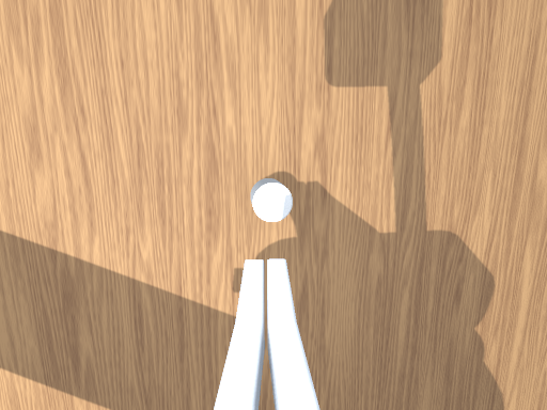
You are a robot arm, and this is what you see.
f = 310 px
How long is a straight line from the fingertips to the cylinder at pixel <270, 200>? Answer in mm. Leave out the unit.
77

How long is a straight line from the fingertips to point <294, 170>? Answer in mm. Leave out the unit.
112

How long is a straight line from the fingertips to point <199, 387>? Answer in mm. Leave out the unit.
175

How long is a straight line from the fingertips to point <55, 253>? Answer in mm. Leave out the unit.
171

